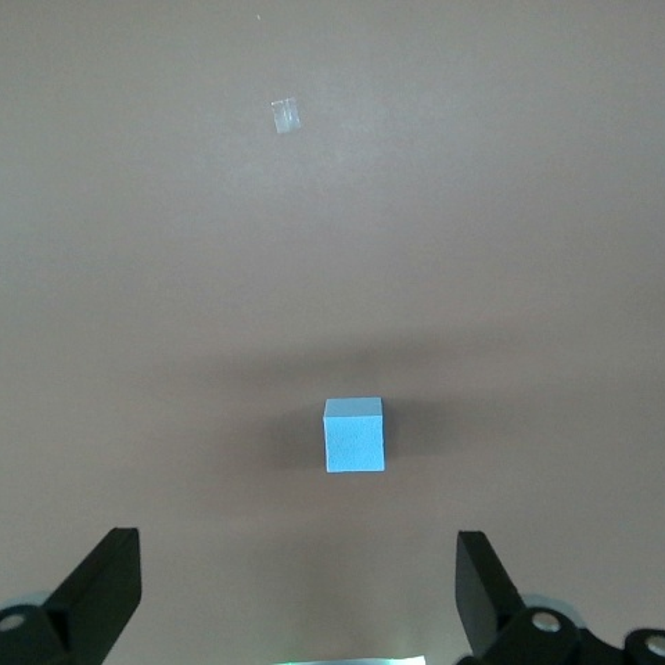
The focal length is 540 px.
From the end effector fingertips to the small sky-blue matte foam cube it is 37 cm.
